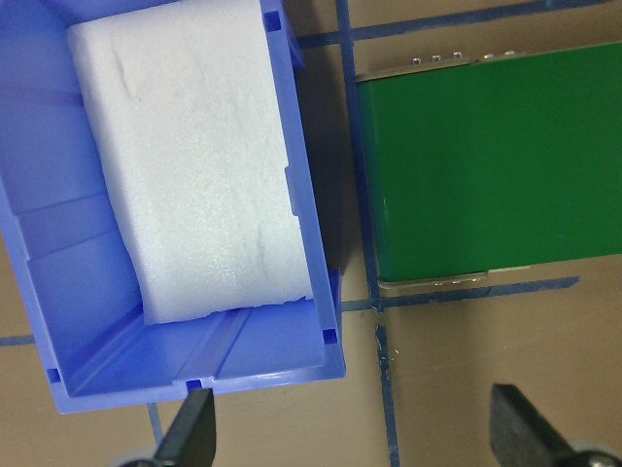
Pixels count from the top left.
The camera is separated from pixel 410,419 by 449 mm.
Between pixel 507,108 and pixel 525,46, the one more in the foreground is pixel 507,108.
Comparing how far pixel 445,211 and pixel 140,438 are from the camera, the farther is pixel 140,438.
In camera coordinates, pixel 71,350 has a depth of 318 mm.
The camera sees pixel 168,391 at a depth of 302 mm.
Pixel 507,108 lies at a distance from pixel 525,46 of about 98 mm.
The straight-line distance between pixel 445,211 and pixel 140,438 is 388 mm.
